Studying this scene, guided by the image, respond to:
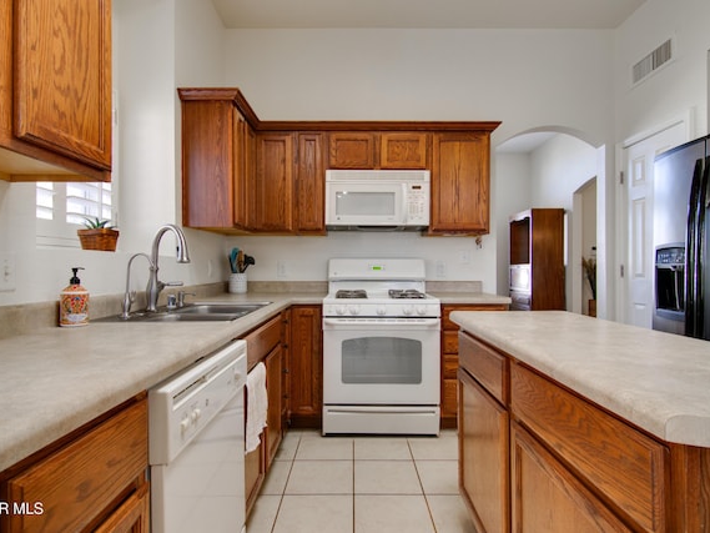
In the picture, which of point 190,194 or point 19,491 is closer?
point 19,491

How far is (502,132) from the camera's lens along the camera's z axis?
10.8 ft

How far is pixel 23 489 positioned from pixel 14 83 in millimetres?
852

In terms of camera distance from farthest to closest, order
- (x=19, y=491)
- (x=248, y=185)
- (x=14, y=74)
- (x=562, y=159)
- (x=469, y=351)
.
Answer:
(x=562, y=159)
(x=248, y=185)
(x=469, y=351)
(x=14, y=74)
(x=19, y=491)

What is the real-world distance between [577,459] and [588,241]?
5.60 meters

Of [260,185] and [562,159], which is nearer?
[260,185]

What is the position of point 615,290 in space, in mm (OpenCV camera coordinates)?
(2166, 197, 3298)

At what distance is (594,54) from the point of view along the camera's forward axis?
11.0ft

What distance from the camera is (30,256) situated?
1319mm

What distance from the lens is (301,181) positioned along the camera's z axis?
302 cm

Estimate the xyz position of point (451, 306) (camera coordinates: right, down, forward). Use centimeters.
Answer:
(66, 28, 274)

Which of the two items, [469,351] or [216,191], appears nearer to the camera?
[469,351]

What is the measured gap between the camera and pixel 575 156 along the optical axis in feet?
16.6

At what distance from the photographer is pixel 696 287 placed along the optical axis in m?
1.91

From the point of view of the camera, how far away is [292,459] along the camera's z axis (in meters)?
2.32

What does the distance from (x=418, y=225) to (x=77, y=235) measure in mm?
2101

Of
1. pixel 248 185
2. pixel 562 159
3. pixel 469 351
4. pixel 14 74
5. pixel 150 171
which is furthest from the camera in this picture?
pixel 562 159

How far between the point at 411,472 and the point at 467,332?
1010 mm

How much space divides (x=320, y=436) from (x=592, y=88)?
3.54 meters

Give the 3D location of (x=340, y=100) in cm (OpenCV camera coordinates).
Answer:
(-13, -138, 331)

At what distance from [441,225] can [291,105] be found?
1594mm

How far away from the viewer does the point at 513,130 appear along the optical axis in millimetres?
3316

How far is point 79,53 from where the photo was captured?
1.09 meters
